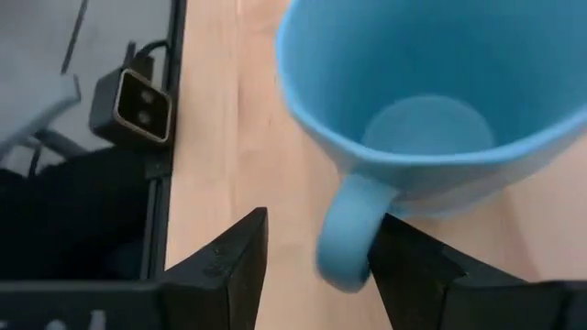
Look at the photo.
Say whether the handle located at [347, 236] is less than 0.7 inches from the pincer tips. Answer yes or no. No.
